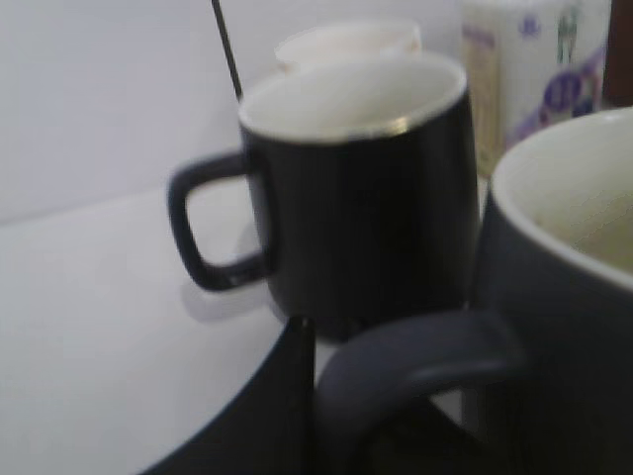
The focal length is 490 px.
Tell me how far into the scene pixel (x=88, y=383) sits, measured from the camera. About 0.190 m.
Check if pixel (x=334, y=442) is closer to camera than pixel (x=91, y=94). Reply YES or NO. YES.
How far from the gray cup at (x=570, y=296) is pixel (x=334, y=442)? About 0.038 m.
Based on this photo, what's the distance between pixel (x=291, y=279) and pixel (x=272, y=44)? About 0.178 m.
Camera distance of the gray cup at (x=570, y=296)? About 0.061 m.
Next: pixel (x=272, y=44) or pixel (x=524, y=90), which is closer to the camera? Pixel (x=524, y=90).
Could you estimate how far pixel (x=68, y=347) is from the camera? About 0.208 m.
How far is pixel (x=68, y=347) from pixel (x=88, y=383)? About 0.027 m.
